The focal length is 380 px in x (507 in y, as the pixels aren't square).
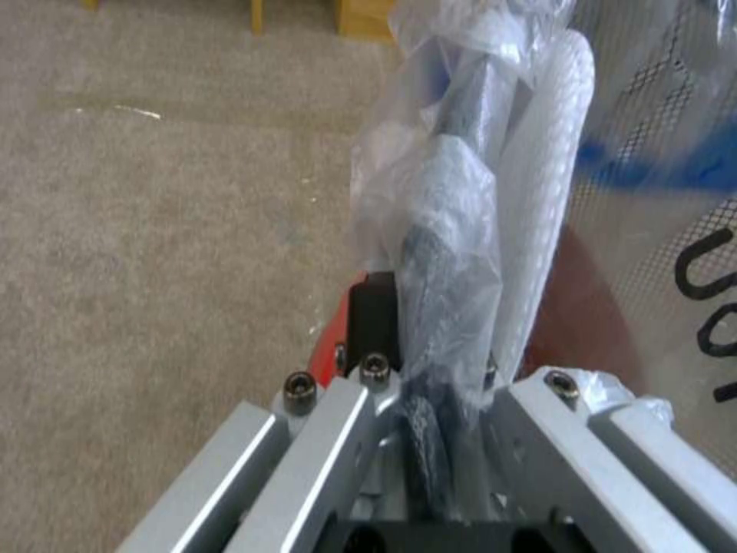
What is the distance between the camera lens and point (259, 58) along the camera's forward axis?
0.759 meters

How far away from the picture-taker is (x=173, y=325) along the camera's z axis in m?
0.470

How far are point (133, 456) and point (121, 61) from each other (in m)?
0.563

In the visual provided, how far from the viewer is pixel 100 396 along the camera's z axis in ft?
1.368

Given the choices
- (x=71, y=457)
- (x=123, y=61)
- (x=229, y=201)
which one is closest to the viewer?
(x=71, y=457)

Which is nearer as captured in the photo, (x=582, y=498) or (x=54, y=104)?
(x=582, y=498)

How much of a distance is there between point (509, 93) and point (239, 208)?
511 millimetres

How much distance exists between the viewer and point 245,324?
488 mm

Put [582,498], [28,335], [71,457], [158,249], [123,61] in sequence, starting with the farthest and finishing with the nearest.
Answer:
[123,61]
[158,249]
[28,335]
[71,457]
[582,498]

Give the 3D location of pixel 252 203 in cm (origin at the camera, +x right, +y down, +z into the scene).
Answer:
(-17.9, -8.3, 58.2)

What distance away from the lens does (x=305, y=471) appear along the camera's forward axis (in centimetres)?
7.1

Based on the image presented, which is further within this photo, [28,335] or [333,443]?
[28,335]

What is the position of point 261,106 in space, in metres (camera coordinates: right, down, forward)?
(-0.196, -0.234, 0.693)

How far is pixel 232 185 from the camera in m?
0.592

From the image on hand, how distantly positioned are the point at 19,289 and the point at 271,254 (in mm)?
303

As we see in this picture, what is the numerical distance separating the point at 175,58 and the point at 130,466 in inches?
22.62

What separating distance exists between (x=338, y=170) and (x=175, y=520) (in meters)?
0.608

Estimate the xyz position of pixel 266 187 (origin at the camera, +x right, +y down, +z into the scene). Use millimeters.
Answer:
(-162, -105, 602)

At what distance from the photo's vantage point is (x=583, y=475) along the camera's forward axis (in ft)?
0.224

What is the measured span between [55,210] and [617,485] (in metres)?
0.663

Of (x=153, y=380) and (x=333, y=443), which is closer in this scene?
(x=333, y=443)

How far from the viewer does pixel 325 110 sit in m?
0.717

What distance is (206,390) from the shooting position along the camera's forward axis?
44.0 centimetres
